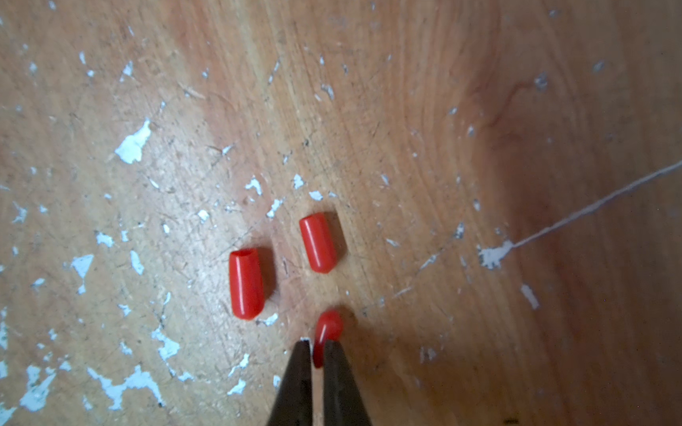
Prompt: Report the depth value at the tiny red-orange plastic sleeve at (328, 328).
Response: Approximately 3.9 inches

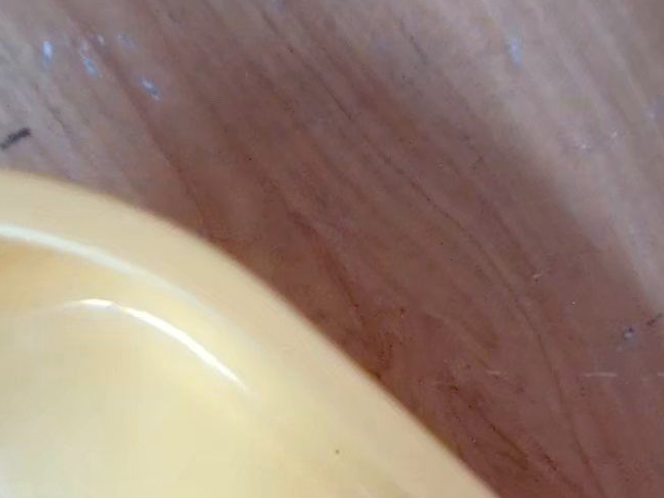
Prompt: Report the depth value at the spot at (188, 69).
Response: Approximately 5.1 inches

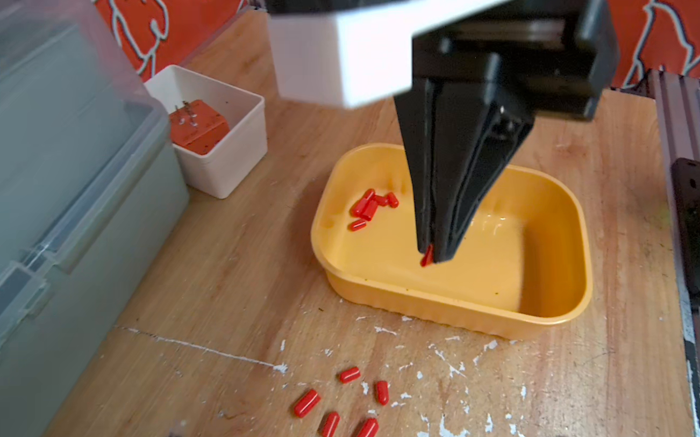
Prompt: Report the depth value at the small white bin at (228, 162).
Response: Approximately 16.2 inches

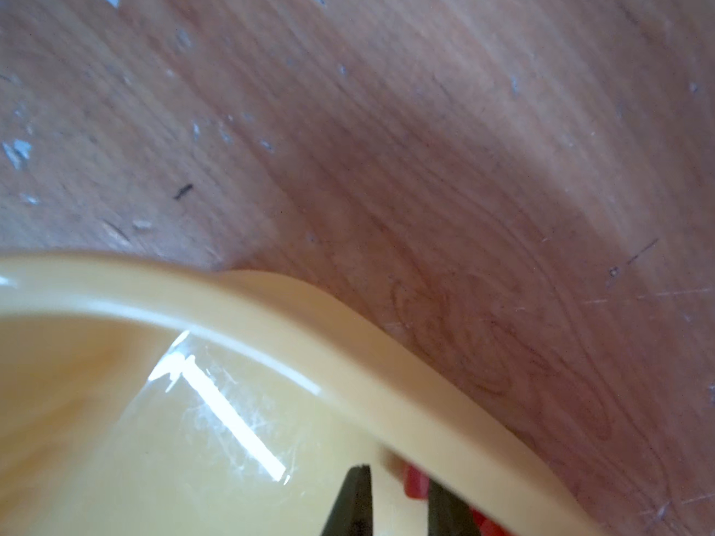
Prompt: Report the depth value at the spot at (29, 74).
Response: Approximately 4.2 inches

